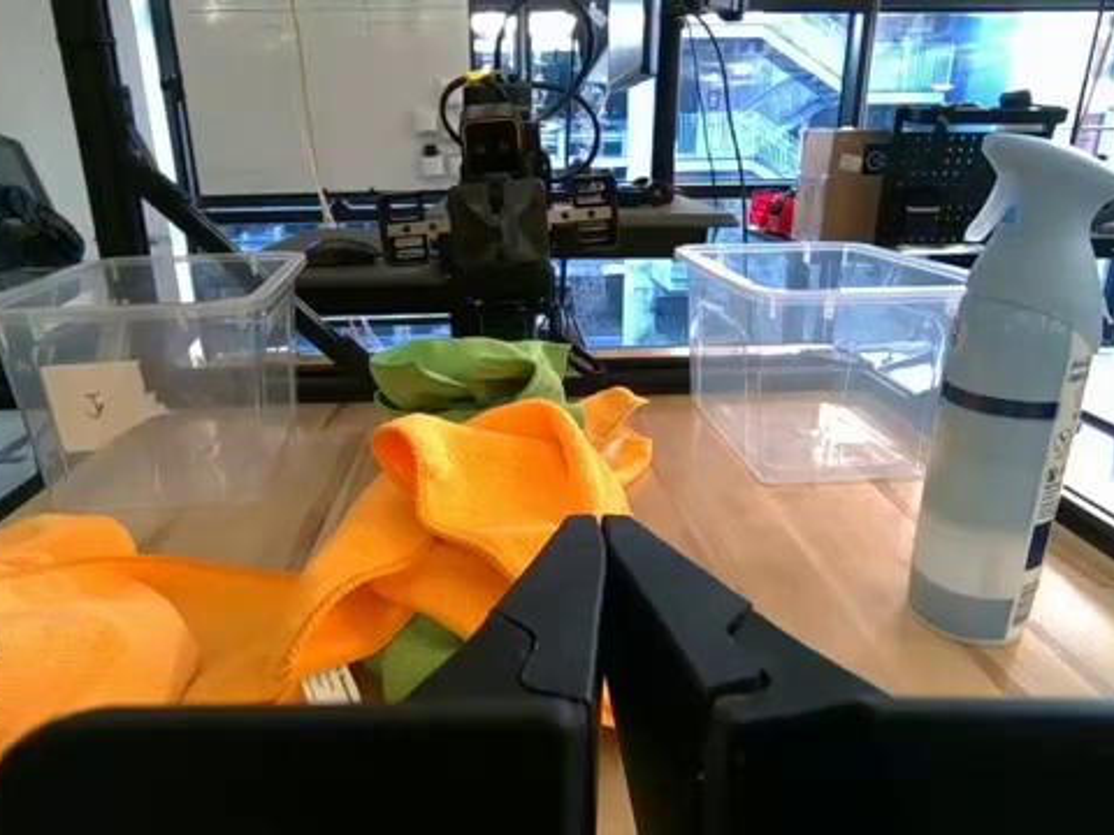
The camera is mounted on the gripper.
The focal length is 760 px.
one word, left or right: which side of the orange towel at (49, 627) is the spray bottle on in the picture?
right
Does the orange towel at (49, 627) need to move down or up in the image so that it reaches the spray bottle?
up
